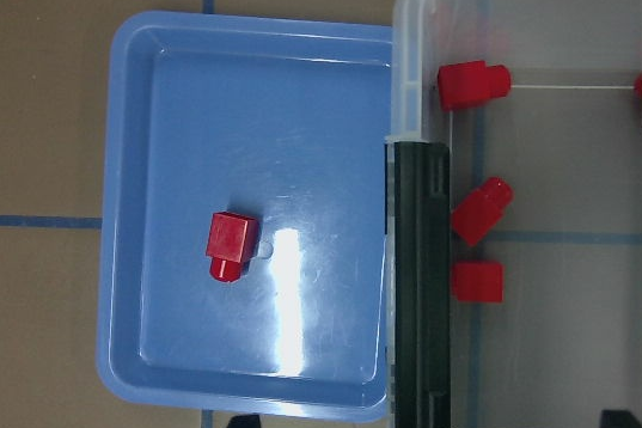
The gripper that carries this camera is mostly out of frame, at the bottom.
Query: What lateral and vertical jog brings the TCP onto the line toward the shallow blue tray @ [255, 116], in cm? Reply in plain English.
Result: The lateral and vertical move bringing the gripper in line with the shallow blue tray @ [255, 116] is 12.1 cm to the left and 11.3 cm up.
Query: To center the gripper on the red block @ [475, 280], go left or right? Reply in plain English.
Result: The red block @ [475, 280] lies to the gripper's right.
